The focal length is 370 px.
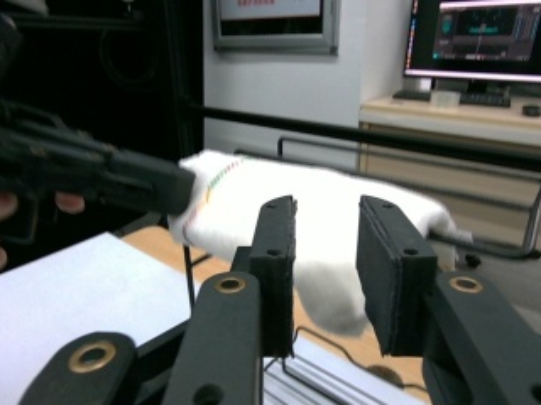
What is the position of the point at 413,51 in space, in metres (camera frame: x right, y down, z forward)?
(0.639, -0.677, 1.595)

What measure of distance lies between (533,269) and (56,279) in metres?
1.85

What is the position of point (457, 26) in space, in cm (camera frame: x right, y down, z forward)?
(76.8, -72.7, 145.0)

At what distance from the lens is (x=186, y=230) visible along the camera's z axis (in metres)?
0.19

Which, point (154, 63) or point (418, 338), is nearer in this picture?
point (418, 338)

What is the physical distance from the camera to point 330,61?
1389 millimetres

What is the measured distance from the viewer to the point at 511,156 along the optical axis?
32.98 inches

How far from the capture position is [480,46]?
141.7 cm

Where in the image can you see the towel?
[318, 221]

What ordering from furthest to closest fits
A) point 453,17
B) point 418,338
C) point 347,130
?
point 453,17, point 347,130, point 418,338

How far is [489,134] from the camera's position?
1.11 meters

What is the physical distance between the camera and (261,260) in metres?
0.07

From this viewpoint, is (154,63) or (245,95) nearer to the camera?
(154,63)

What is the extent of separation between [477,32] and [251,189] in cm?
163.4

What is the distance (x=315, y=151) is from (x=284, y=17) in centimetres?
54.2

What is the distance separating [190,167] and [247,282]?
0.14 metres

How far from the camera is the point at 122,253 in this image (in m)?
0.65

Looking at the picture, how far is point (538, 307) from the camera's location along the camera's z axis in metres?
1.37
